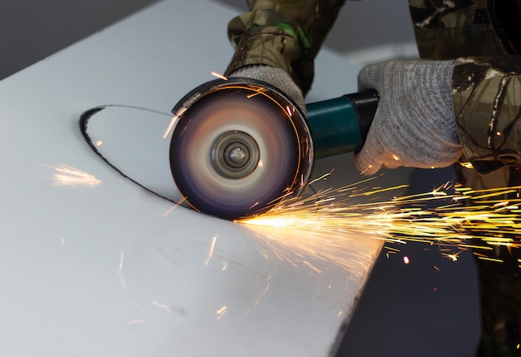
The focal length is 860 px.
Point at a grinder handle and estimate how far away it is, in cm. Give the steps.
Pixel: (341, 122)
Opposite edges: (314, 144), (378, 94)
Size in pixels = sqrt((378 - 314)^2 + (144 - 94)^2) = 81 px
Real size: about 8.2 cm
Depth = focal length * real size / size in pixels = 860 * 8.2 / 81 = 87.1 cm
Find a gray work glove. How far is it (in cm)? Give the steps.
Pixel: (409, 116)
Opposite edges: (404, 166), (415, 61)
Size in pixels = sqrt((415 - 404)^2 + (166 - 61)^2) = 106 px
Real size: about 10.4 cm
Depth = focal length * real size / size in pixels = 860 * 10.4 / 106 = 84.4 cm
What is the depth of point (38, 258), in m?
0.790
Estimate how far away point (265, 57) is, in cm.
91.4
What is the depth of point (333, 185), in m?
0.939
